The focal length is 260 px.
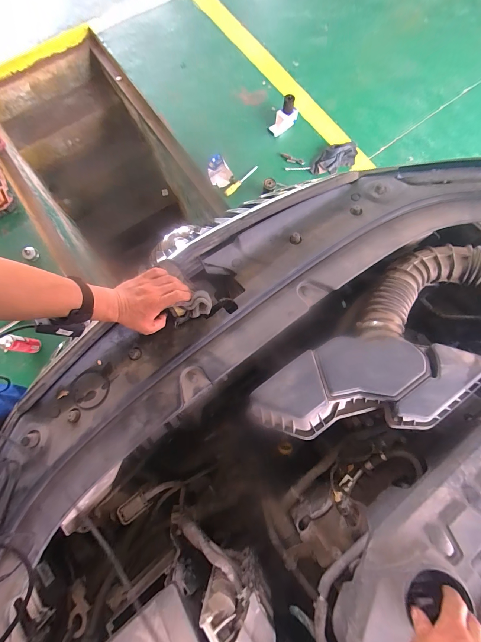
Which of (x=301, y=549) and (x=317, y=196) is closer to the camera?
(x=301, y=549)

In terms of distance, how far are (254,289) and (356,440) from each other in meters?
0.372

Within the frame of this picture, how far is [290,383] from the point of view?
1.540 feet

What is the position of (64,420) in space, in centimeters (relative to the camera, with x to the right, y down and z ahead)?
(-33.4, 18.8, 49.9)

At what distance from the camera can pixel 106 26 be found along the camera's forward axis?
1.668 meters

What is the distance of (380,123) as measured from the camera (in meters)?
1.522

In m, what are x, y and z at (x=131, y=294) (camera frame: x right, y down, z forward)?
(-0.201, -0.048, 0.482)

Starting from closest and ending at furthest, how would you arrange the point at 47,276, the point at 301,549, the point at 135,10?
the point at 47,276
the point at 301,549
the point at 135,10

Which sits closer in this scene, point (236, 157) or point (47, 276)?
point (47, 276)

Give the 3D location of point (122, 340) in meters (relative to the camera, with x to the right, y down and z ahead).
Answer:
(-0.243, 0.040, 0.537)

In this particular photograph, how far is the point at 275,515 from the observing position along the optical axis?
0.492m

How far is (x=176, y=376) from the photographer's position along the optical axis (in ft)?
1.639

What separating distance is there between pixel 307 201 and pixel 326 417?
460 mm

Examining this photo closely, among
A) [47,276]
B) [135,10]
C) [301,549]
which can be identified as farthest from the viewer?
[135,10]

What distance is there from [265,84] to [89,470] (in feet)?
6.481

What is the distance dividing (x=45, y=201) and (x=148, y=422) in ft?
5.656

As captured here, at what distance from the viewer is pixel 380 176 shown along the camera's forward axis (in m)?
0.635

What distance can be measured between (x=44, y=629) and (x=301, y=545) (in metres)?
0.458

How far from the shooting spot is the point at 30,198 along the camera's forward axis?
1.478 metres

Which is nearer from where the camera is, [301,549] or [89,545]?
[301,549]

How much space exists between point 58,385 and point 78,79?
2.197m

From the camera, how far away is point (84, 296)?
1.398 ft

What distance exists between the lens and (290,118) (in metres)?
1.414
